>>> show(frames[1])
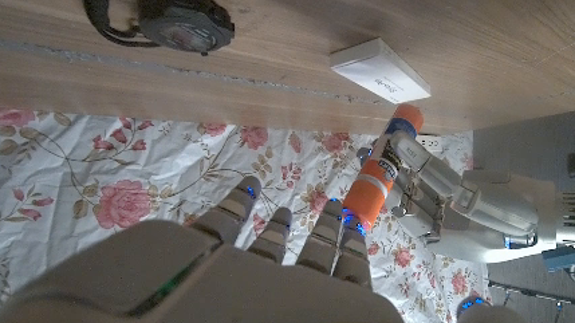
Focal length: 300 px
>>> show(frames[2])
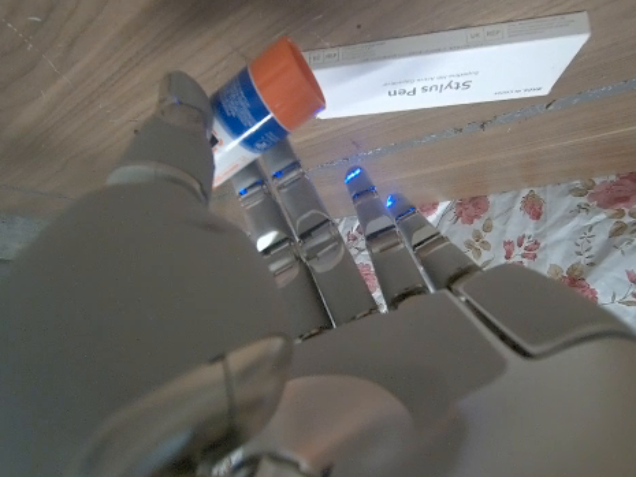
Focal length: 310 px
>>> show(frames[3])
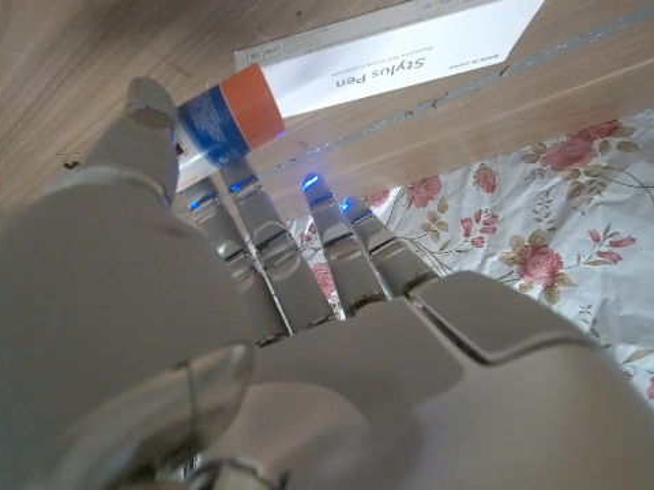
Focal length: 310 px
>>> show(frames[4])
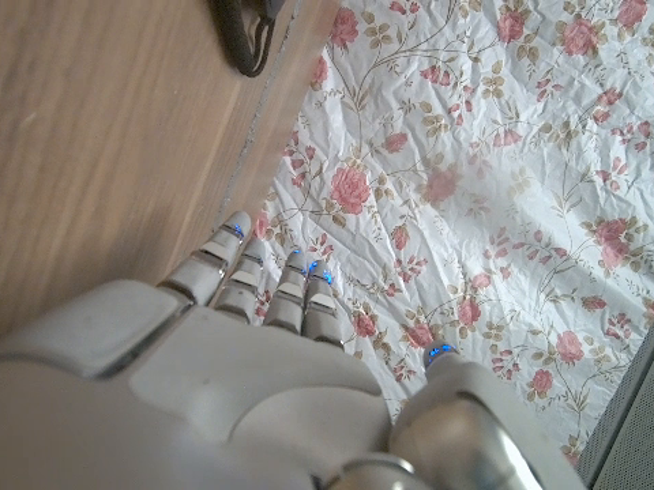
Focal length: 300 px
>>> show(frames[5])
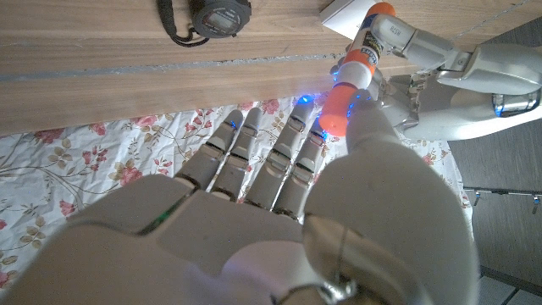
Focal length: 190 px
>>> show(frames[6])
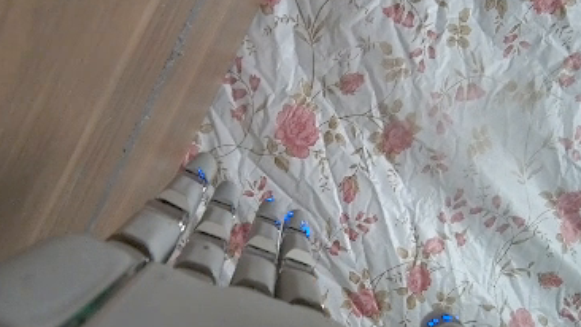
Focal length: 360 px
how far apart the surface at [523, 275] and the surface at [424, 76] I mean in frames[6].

38.6 cm

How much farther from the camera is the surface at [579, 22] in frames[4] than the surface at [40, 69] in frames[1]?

17.5 cm

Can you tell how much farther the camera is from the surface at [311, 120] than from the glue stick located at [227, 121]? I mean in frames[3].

17.0 cm

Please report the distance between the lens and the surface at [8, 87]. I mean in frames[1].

44.1 cm

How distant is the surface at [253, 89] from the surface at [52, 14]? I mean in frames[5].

36.5 cm

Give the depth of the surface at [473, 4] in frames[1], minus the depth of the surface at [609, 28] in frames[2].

5.6 cm

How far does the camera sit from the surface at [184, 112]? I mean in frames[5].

54.7 cm

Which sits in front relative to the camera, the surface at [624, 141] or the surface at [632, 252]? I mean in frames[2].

The surface at [624, 141]

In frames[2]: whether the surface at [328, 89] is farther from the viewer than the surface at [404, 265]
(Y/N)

Y

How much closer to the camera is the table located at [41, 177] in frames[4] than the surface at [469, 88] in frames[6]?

52.3 cm

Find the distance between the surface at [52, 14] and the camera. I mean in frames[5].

17.8 cm

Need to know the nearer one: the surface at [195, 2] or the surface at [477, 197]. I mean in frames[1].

The surface at [477, 197]

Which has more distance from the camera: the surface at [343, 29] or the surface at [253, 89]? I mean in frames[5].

The surface at [253, 89]

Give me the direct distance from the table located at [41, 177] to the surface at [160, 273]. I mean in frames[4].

13.2 cm

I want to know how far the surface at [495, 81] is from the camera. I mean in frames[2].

21.3 cm

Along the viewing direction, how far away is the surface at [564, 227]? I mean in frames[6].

64.4 cm

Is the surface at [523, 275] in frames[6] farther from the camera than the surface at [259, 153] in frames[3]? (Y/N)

Y

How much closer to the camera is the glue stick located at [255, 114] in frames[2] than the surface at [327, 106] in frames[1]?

42.3 cm

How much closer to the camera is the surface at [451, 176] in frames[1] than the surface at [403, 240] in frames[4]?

39.2 cm

